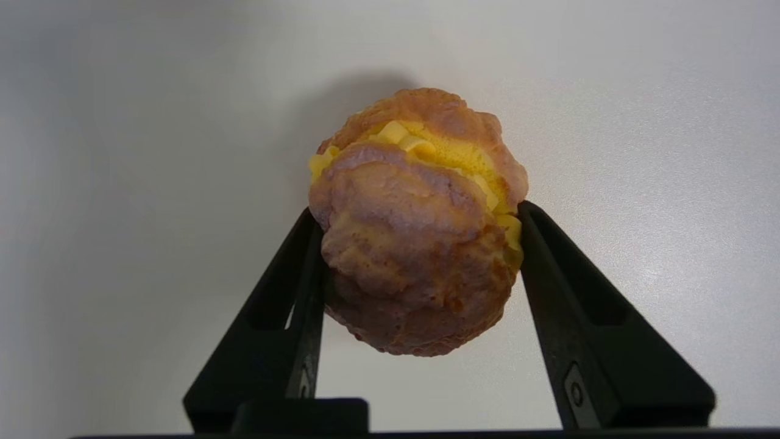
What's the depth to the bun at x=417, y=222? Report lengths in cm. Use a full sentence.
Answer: The bun at x=417, y=222 has a depth from the camera of 8.7 centimeters.
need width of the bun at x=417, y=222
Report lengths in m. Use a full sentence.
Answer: The physical width of the bun at x=417, y=222 comes out to 0.053 meters.
